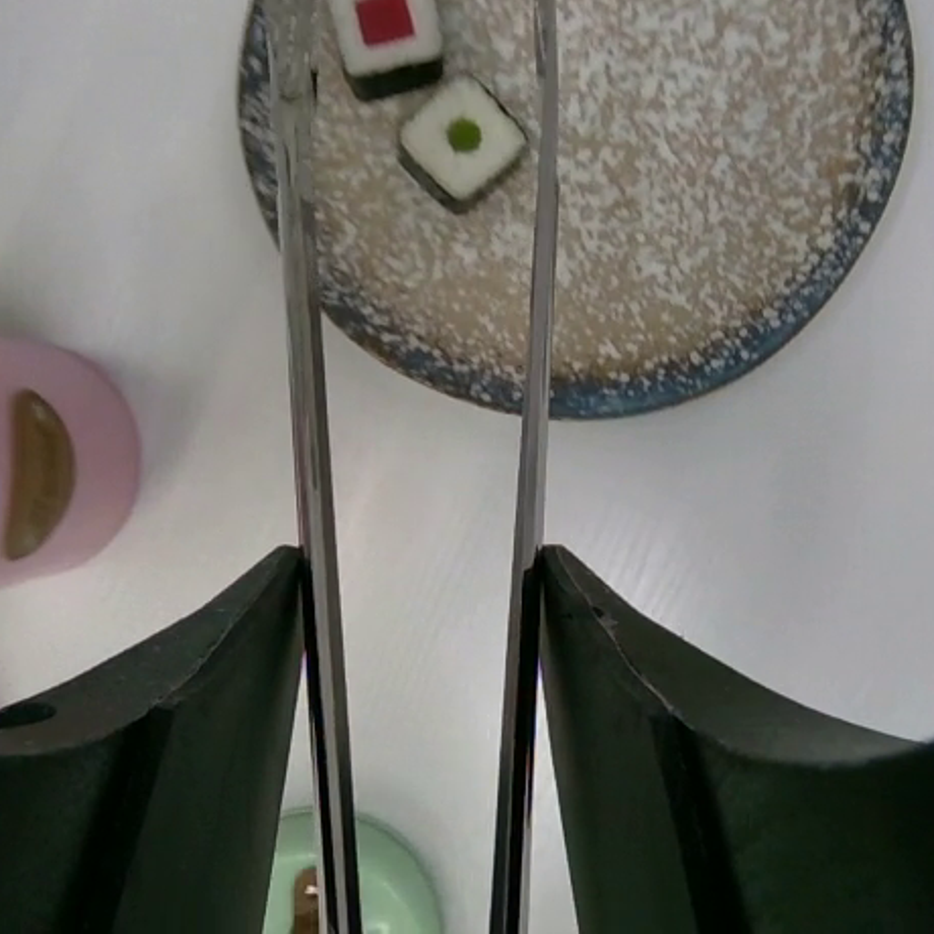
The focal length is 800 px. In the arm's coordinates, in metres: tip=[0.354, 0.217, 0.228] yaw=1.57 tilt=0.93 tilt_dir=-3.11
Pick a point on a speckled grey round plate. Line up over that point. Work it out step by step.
Speckled grey round plate: at (740, 90)
Where the gripper would land: (439, 524)
Gap right in the picture: about 0.126 m
Gap up in the picture: about 0.186 m
Picture right, in the arm's axes = (cos(yaw), sin(yaw)) = (cos(1.57), sin(1.57)) = (0.001, 1.000)
Picture up, in the arm's axes = (-sin(yaw), cos(yaw)) = (-1.000, 0.001)
Move = gap right * picture right + gap up * picture up = 0.126 * (0.001, 1.000) + 0.186 * (-1.000, 0.001) = (-0.186, 0.126) m
Goal = tip + move = (0.354, 0.217) + (-0.186, 0.126) = (0.168, 0.343) m
Distance to move = sqrt((-0.186)^2 + 0.126^2) = 0.225 m
Lined up before moving (within 0.02 m)? 0.225 >= 0.02, so no
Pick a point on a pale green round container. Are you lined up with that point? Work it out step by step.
Pale green round container: at (396, 898)
Where the gripper would land: (439, 524)
Gap right in the picture: about -0.016 m
Gap up in the picture: about -0.158 m
Picture right, in the arm's axes = (cos(yaw), sin(yaw)) = (cos(1.57), sin(1.57)) = (0.001, 1.000)
Picture up, in the arm's axes = (-sin(yaw), cos(yaw)) = (-1.000, 0.001)
Move = gap right * picture right + gap up * picture up = -0.016 * (0.001, 1.000) + (-0.158) * (-1.000, 0.001) = (0.158, -0.016) m
Goal = tip + move = (0.354, 0.217) + (0.158, -0.016) = (0.512, 0.201) m
Distance to move = sqrt(0.158^2 + (-0.016)^2) = 0.159 m
Lined up (within 0.02 m)? 0.159 >= 0.02, so no
